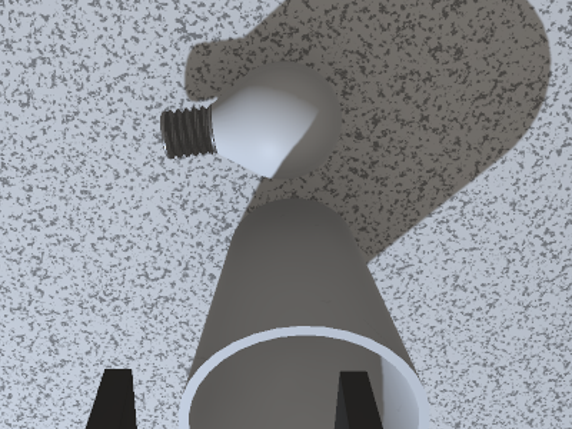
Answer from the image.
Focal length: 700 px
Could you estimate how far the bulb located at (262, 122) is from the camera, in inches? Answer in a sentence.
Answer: The bulb located at (262, 122) lies at roughly 8.3 inches from the camera.
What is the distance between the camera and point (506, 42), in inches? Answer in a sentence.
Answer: Relative to the camera, point (506, 42) sits at a depth of 9.4 inches.
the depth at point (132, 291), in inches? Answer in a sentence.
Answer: Relative to the camera, point (132, 291) sits at a depth of 11.2 inches.
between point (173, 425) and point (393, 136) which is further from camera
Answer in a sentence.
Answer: Of the two, point (173, 425) and point (393, 136), the farther is point (173, 425).
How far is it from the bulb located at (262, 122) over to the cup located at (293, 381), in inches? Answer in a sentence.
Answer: As the crow flies, the bulb located at (262, 122) to the cup located at (293, 381) is 3.9 inches.
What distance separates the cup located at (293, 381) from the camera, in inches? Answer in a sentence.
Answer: The distance from the camera to the cup located at (293, 381) is 10.0 inches.
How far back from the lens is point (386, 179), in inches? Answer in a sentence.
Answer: The estimated depth of point (386, 179) from the camera is 10.4 inches.
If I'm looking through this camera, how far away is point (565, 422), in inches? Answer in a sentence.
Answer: The distance from the camera to point (565, 422) is 12.9 inches.
